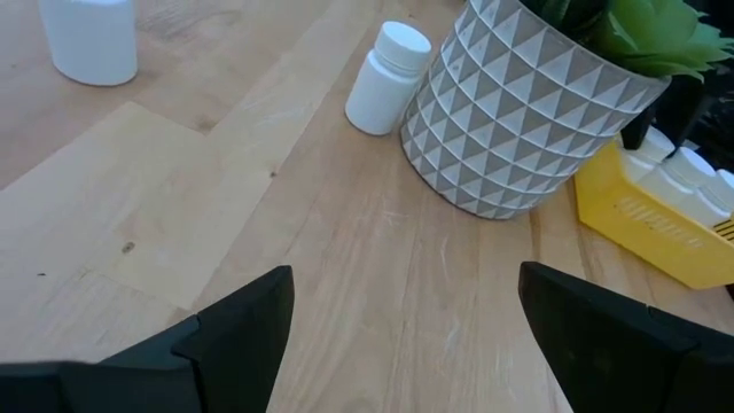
Sliding the camera sideways to get the plant pot at <523, 102> out of the shot quickest, which way should it move, right or left?
left
Would cropping away the left half of this picture keep the plant pot at <523, 102> in view?
yes
